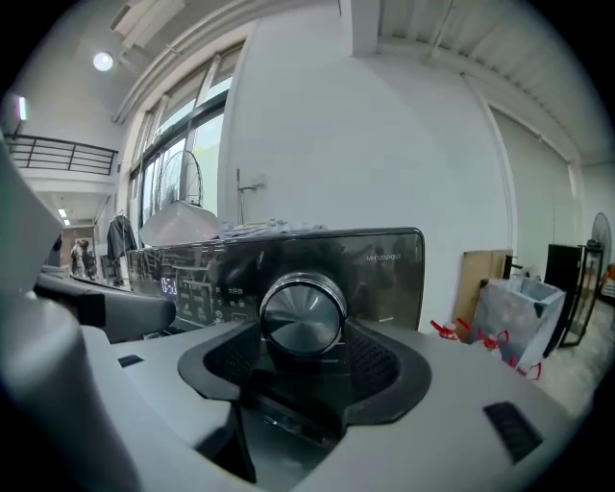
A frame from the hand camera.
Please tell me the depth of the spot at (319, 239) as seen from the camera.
About 11.1 centimeters

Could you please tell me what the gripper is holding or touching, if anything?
A round, dark metallic knob appears between its jaws.

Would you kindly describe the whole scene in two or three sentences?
A wide fisheye view shows a gripper in front of a glossy dark control panel with a round metallic knob and a lit display. Behind it is a bright, high-ceilinged room with white walls and tall windows on the left. On the right, a pale bin with some red items beside it stands near a brown board and a dark-framed object.

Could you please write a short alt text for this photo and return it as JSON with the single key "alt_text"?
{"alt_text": "Fisheye view from a gripper facing a round knob on a glossy black appliance control panel, in a white-walled room with tall windows."}

